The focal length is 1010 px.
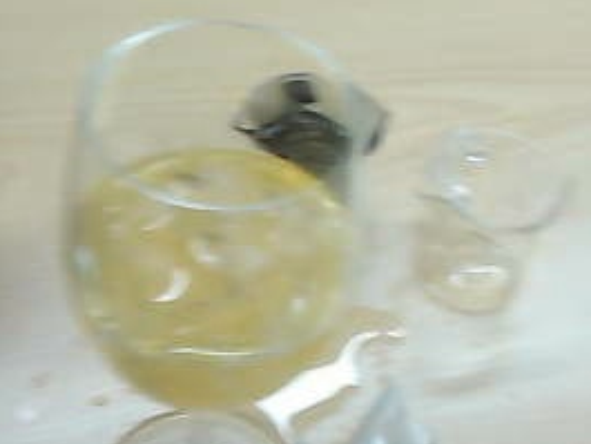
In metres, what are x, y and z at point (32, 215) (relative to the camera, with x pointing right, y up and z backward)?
(-0.116, 0.004, -0.469)

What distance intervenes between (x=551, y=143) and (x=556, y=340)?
0.13 meters

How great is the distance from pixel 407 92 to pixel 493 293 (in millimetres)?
136

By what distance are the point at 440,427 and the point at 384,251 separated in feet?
0.30

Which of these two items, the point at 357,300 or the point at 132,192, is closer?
the point at 132,192

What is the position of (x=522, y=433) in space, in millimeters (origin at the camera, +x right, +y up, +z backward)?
(94, -87, -421)

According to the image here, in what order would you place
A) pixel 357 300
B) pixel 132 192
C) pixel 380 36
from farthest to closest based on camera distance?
pixel 380 36, pixel 357 300, pixel 132 192

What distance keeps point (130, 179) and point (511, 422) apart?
235 mm

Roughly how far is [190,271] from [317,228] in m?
0.03

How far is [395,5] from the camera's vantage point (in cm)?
59.8

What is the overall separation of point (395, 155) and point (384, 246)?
6.1cm

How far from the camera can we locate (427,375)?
435mm

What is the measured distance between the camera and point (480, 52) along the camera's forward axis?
578 millimetres

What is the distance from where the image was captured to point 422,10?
59.7cm

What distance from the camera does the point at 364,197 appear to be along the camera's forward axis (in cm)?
49.6

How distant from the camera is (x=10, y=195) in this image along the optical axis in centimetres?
47.5

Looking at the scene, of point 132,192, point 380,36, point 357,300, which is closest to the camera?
point 132,192

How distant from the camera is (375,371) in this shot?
0.43 meters

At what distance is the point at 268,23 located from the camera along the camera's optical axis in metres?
0.57

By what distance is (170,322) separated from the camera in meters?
0.25

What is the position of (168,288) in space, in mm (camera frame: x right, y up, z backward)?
(-30, -15, -247)

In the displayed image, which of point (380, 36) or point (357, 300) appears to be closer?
point (357, 300)
